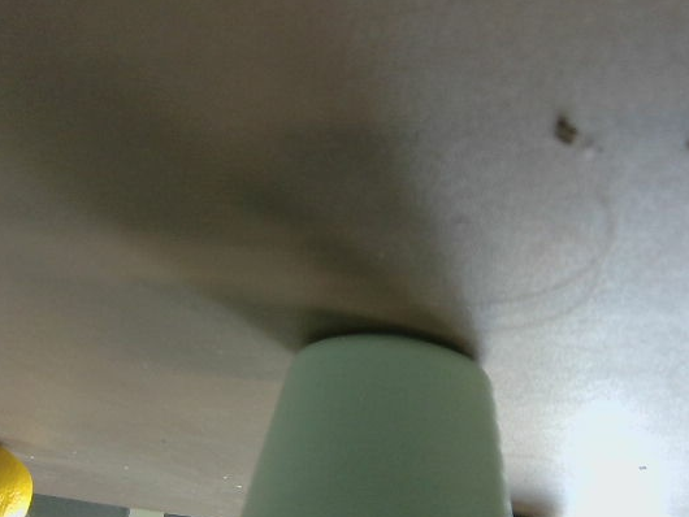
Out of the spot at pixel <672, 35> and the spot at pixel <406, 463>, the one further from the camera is the spot at pixel <406, 463>.
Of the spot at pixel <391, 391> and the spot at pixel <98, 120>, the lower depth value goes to the spot at pixel <98, 120>.
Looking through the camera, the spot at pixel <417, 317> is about 14.5 cm away.
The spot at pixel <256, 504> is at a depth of 13.7 cm.
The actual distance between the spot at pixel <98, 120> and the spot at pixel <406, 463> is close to 9.1 cm.
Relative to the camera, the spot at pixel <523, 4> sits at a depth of 6.7 cm.
